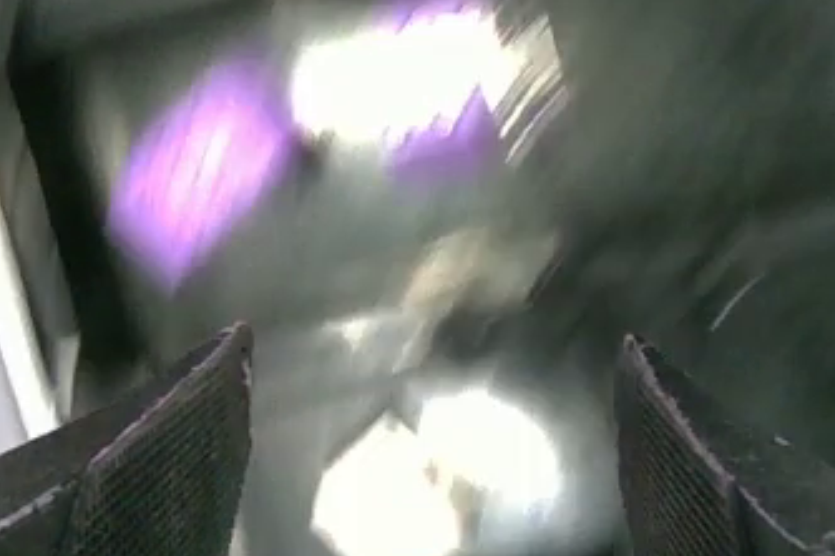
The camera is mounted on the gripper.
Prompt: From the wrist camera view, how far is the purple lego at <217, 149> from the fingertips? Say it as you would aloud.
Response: seventeen centimetres

